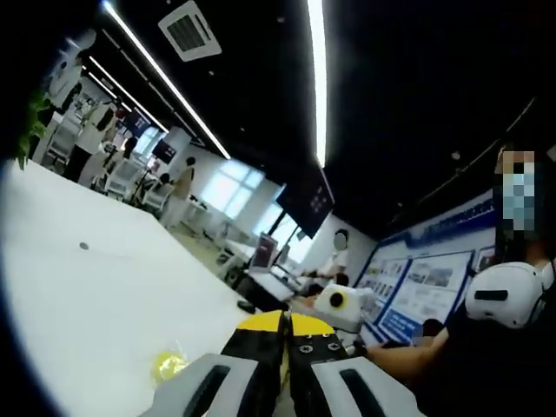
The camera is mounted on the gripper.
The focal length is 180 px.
Using depth, how far is the point at 334,114 from the point at 373,142, in feet? A rough figure will do.
2
the depth at the point at 330,165, in feet? A rough figure will do.
11
Which is the far one, the point at 348,341 or the point at 152,114?
point at 152,114
Quick one: depth of the point at 334,114, in feet? A rough figure will do.
7
Estimate the distance from the camera to the point at 159,175. In feet, please. A rough figure will do.
10
